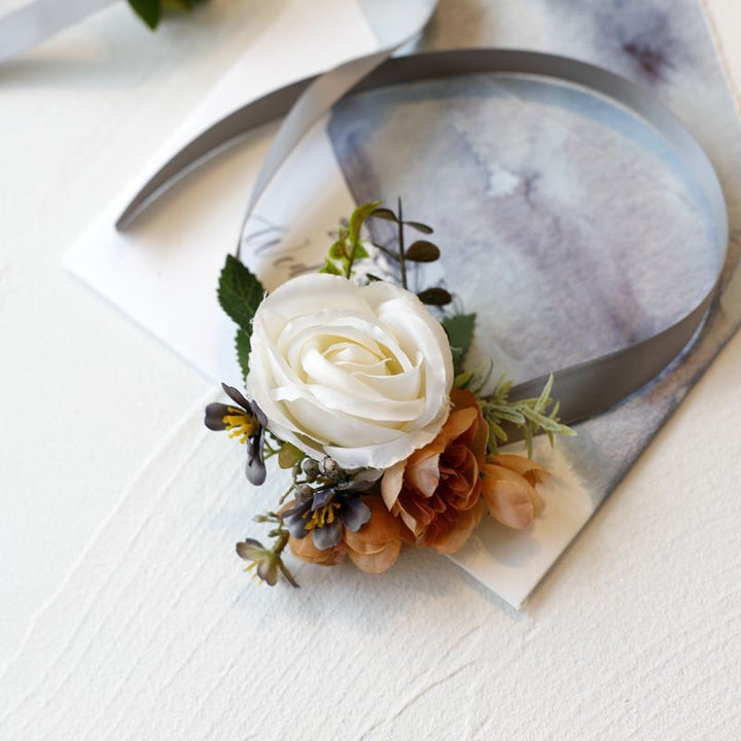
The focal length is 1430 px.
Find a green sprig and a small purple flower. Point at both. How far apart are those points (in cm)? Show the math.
Green sprig: pixel (520, 414), depth ≈ 44.2 cm
Small purple flower: pixel (242, 429), depth ≈ 42.6 cm
Offset across the image ≈ 8.5 cm
Depth offset = 44.2 - 42.6 = 1.6 cm
Distance = √(offset across the image² + depth offset²) = √(8.5² + 1.6²) = 8.6 cm
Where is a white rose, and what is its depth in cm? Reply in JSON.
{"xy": [350, 371], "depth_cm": 40.6}
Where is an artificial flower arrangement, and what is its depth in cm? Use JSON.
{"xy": [372, 411], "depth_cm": 40.2}
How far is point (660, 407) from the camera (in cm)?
47.8
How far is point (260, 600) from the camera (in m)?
0.46
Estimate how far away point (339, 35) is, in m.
0.56
